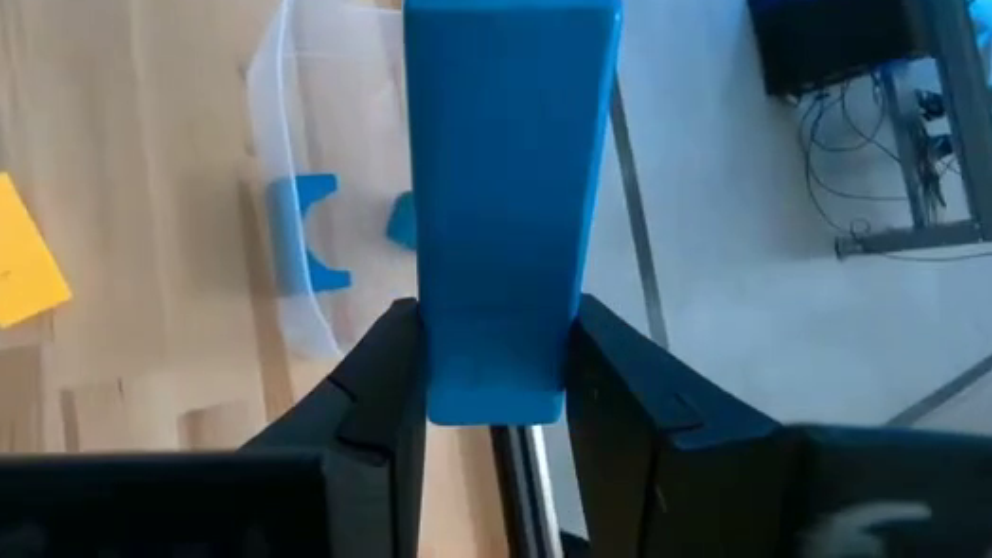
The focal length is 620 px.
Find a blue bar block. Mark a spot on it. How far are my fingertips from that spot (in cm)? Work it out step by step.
Where the fingertips would meet: pixel (488, 325), depth ≈ 10.9 cm
Blue bar block: pixel (512, 31), depth ≈ 7.1 cm
Forward = object depth - fingertip depth = 7.1 - 10.9 = -3.8 cm
Right of the fingertips ≈ -0.1 cm
Down from the fingertips ≈ -4.0 cm
Total distance = √(forward² + right² + down²) = √((-3.8)² + (-0.1)² + (-4.0)²) = 5.5 cm
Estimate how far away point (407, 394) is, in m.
0.072
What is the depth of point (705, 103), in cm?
221.5
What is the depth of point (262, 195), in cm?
33.8
